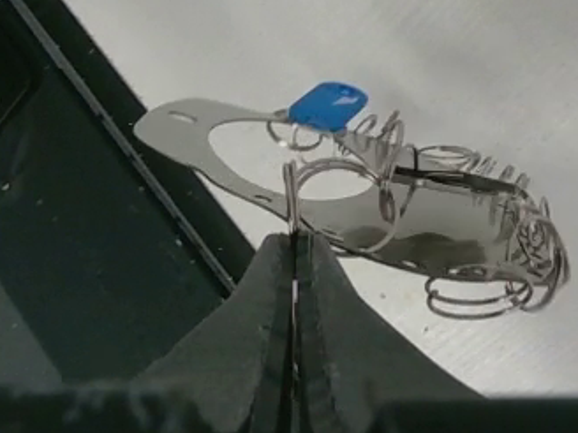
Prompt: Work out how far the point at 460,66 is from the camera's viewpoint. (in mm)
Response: 367 mm

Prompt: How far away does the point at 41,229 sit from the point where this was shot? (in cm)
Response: 49.1 cm

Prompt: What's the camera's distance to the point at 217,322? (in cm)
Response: 10.0 cm

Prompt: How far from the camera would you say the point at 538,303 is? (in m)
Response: 0.363 m

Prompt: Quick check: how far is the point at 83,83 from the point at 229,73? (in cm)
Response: 10.5 cm

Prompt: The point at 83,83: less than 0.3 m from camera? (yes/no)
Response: No

